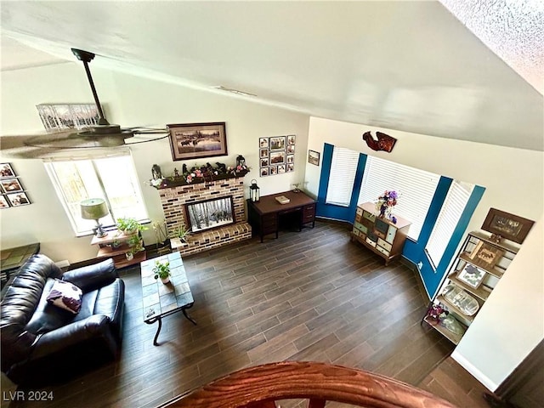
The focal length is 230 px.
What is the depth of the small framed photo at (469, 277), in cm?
253.7
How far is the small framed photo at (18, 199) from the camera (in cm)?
323.2
